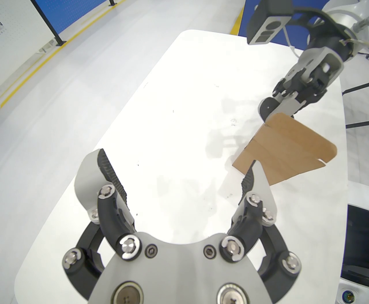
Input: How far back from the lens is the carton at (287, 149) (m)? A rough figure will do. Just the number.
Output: 0.18
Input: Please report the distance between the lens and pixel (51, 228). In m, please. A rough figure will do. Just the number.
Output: 0.28
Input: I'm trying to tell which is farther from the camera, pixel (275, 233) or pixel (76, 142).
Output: pixel (76, 142)
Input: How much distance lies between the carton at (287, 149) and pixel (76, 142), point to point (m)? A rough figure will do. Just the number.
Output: 1.51
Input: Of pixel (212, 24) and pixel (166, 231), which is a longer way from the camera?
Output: pixel (212, 24)
